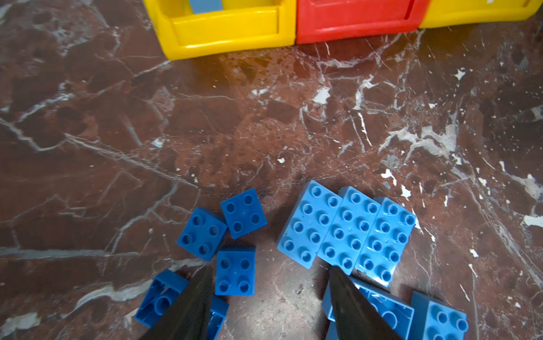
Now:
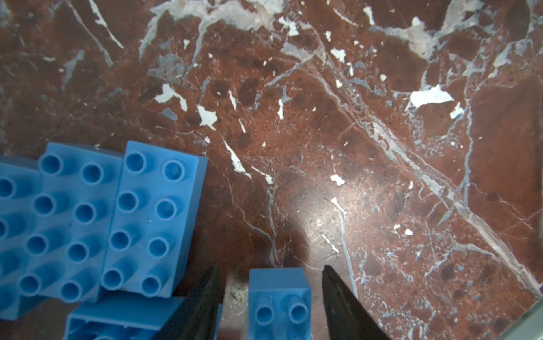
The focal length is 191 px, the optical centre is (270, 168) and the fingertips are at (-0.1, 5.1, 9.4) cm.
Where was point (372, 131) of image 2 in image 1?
[498, 231]
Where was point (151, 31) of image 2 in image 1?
[386, 142]
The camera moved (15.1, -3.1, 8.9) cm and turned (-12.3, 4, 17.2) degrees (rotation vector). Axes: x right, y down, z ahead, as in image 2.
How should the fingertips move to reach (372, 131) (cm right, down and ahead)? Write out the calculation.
Same point in image 1: (498, 231)
Lens distortion: small
Corrected for the turn = (498, 231) rotated by (12.3, -4, -17.2) degrees = (468, 124)
Shift in x = 468 − 372 = 96 px
Pixels from centre = 468 − 270 = 198 px
Depth = (focal length × move right − pixels from centre × move ahead) ÷ shift = (191 × 15.1 − 198 × 8.9) ÷ 96 = (2884.1 − 1762.2) ÷ 96 = 1121.9 ÷ 96 = 11.7 cm
Right of the camera ≈ 6.3 cm
Down from the camera ≈ -2.1 cm
Offset = (right, down, depth) − fingertips = (6.3, -2.1, 11.7) − (-0.1, 5.1, 9.4) = (6.4, -7.2, 2.3) cm
Between the fingers? no
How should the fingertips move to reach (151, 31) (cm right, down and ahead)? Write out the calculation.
Same point in image 1: (386, 142)
Lens distortion: small
Corrected for the turn = (386, 142) rotated by (12.3, -4, -17.2) degrees = (357, 67)
Shift in x = 357 − 151 = 206 px
Pixels from centre = 357 − 270 = 87 px
Depth = (focal length × move right − pixels from centre × move ahead) ÷ shift = (191 × 15.1 − 87 × 8.9) ÷ 206 = (2884.1 − 774.3) ÷ 206 = 2109.8 ÷ 206 = 10.2 cm
Right of the camera ≈ -6.4 cm
Down from the camera ≈ -6.9 cm
Offset = (right, down, depth) − fingertips = (-6.4, -6.9, 10.2) − (-0.1, 5.1, 9.4) = (-6.3, -12.0, 0.8) cm
Between the fingers? no
